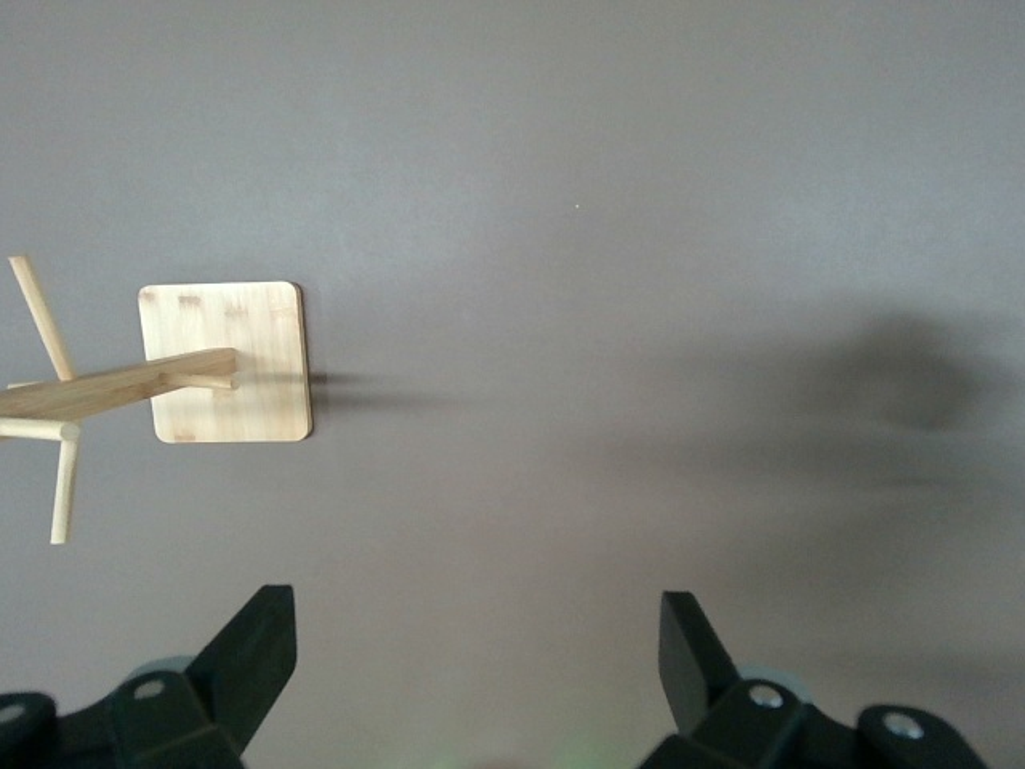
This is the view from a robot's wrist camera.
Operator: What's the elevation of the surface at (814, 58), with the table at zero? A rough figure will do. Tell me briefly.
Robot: Measured up from the table, the surface at (814, 58) is at 0 mm.
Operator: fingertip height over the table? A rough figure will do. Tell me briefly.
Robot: The fingertips are 465 mm off the table.
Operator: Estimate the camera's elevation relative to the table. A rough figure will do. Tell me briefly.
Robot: The camera is 616 mm above the table.
